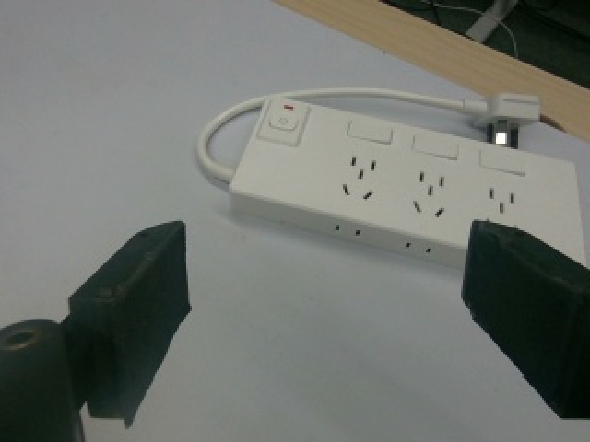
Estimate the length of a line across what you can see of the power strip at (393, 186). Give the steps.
Real size ~ 21.0 cm
Edges: (245, 153), (581, 230)
Size in the image = sqrt((581 - 245)**2 + (230 - 153)**2) = 345 px
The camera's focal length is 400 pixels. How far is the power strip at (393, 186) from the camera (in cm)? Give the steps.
Depth = focal length * real size / size in the image = 400 * 21.0 / 345 = 24.3 cm
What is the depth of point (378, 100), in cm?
32.0
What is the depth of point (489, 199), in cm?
24.6
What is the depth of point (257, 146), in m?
0.26
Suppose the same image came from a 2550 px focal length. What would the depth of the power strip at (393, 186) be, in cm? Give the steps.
Depth = focal length * real size / size in the image = 2550 * 21.0 / 345 = 155.2 cm
